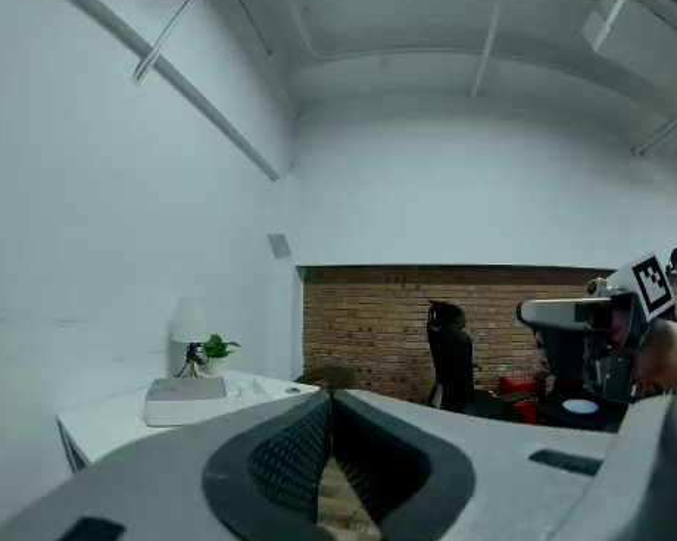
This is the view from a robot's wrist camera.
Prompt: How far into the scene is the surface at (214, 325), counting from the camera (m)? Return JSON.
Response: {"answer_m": 1.1}

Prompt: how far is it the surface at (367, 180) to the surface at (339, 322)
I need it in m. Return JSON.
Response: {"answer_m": 1.2}

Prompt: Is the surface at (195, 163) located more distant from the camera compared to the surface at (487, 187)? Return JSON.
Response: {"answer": false}

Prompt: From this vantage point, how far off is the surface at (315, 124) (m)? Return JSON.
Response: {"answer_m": 2.0}

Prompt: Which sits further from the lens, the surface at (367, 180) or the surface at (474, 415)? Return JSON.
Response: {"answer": "surface at (367, 180)"}

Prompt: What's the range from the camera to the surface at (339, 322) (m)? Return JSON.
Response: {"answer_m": 1.8}

